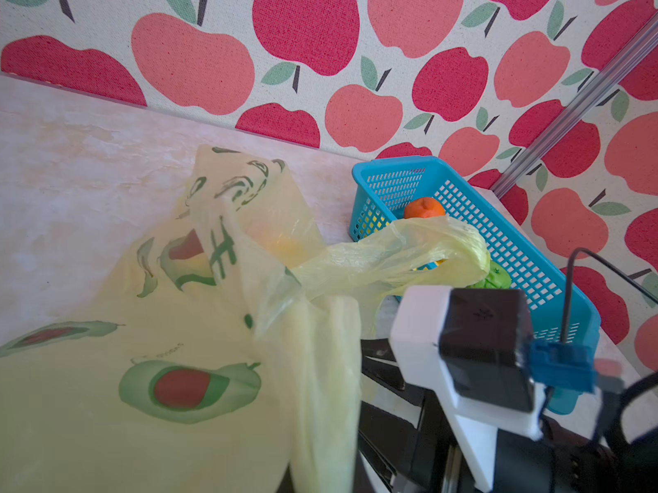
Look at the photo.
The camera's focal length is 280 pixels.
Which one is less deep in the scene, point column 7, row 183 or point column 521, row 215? Point column 7, row 183
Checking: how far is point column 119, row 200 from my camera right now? Around 33.3 cm
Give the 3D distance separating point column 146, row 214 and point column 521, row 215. Around 94.5 cm
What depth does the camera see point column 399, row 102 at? Around 60.3 cm
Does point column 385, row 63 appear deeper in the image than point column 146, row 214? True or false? True
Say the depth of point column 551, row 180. Around 76.3 cm
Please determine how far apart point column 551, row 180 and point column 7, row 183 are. Around 107.5 cm
